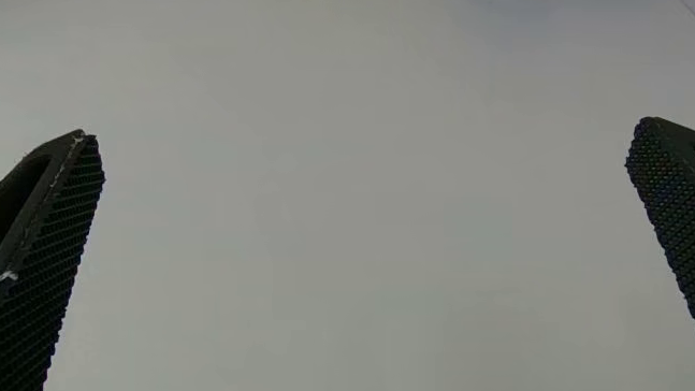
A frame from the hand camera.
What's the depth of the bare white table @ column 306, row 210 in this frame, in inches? 12.6 in
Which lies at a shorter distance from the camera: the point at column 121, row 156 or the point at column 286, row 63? The point at column 121, row 156
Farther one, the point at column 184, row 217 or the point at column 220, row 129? The point at column 220, row 129
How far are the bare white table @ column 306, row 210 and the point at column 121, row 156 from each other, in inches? 4.1 in
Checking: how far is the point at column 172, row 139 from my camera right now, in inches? 14.2 in
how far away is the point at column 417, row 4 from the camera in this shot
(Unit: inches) 19.0 in
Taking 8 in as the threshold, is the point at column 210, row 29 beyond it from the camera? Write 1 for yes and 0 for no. 1
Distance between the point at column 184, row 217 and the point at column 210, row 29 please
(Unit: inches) 7.2 in
